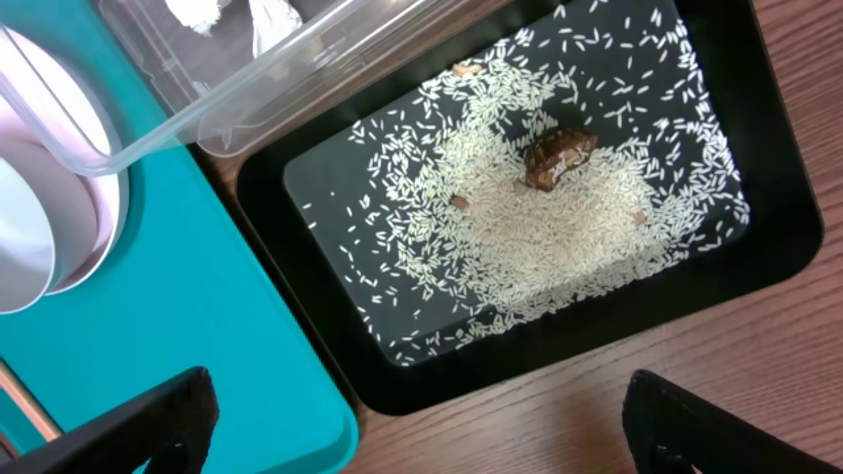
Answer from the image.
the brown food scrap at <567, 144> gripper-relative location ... right: 7.8 centimetres, then up: 2.1 centimetres, then forward: 15.6 centimetres
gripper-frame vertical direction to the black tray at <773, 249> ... down
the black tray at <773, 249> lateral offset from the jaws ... right: 19.7 centimetres
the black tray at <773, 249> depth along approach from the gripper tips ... 14.0 centimetres
